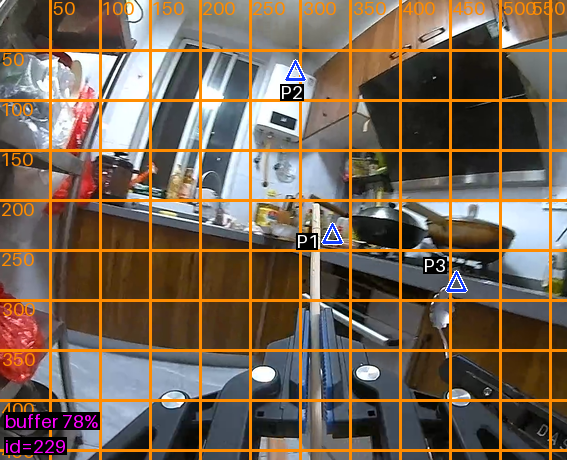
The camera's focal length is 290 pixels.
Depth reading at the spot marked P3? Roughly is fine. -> It's about 0.5 meters away.
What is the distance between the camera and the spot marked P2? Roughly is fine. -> 2.0 meters from the camera.
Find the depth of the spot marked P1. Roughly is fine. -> 1.8 meters.
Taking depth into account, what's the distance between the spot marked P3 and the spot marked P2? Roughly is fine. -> Best guess: 2.0 meters.
